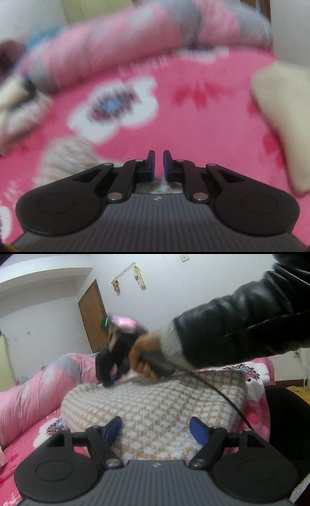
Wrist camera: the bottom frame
How far from the camera would you say the spot at x=148, y=323 is? Give it in centimeters. -> 166.6 centimetres from the camera.
Distance of the spot at x=151, y=299 from the lens? Give it in centimeters. -> That's 147.9 centimetres.
If I'm looking through this camera, how far away is the brown door at pixel x=93, y=316? Give it in centimeters. -> Looks like 228.6 centimetres.
what depth is the pink floral bed at pixel x=48, y=432 at
Give it in centimeters. -> 38.5 centimetres, roughly.
Who is nearer to the camera, the spot at x=248, y=318 or the spot at x=46, y=340? -> The spot at x=248, y=318.
Please estimate how far the pink floral bed at pixel x=48, y=432 lies from the black sleeve at pixel x=242, y=332. Give it in centimeters. -> Around 59.1 centimetres.
Is it more than 30 centimetres from the camera to the black sleeve at pixel x=242, y=332? True or false? -> false
